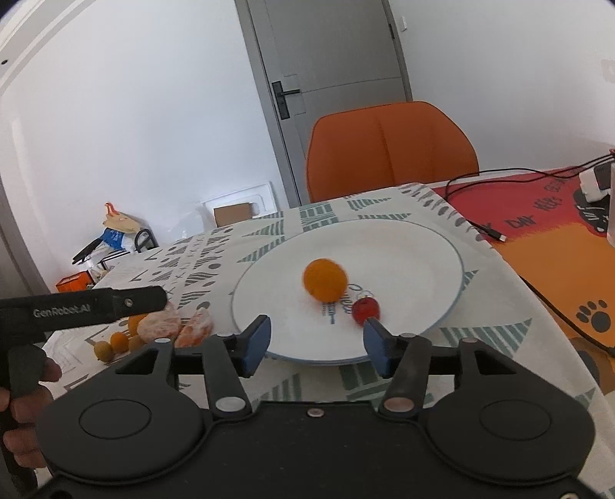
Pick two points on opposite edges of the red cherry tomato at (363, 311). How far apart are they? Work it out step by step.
Actual span: about 2.3 cm
Endpoints: (352, 316), (379, 305)
Apparent span = sqrt((379 - 352)^2 + (316 - 305)^2) = 29 px
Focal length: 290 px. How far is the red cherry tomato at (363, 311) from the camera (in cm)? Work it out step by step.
Distance = focal length * actual span / apparent span = 290 * 2.3 / 29 = 23.0 cm
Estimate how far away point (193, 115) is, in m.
1.474
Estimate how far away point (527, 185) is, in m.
0.418
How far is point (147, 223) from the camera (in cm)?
175.2
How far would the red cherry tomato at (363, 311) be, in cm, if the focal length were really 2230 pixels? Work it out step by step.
Distance = focal length * actual span / apparent span = 2230 * 2.3 / 29 = 176.9 cm
